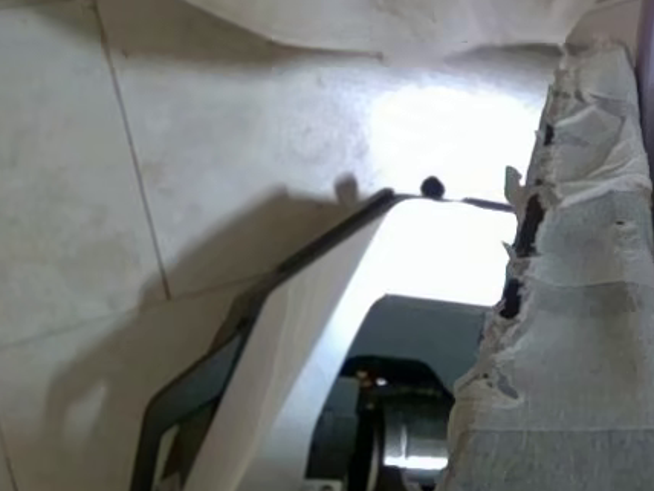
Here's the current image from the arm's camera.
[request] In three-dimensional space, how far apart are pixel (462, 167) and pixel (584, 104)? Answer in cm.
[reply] 103.5 cm.
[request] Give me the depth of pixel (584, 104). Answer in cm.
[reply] 11.4 cm.
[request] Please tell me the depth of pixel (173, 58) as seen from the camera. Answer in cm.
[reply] 106.8 cm.
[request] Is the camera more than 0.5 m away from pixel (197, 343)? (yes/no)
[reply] Yes.
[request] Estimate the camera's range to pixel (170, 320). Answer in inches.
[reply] 43.6 in.
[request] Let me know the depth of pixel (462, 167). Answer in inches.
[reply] 44.8 in.
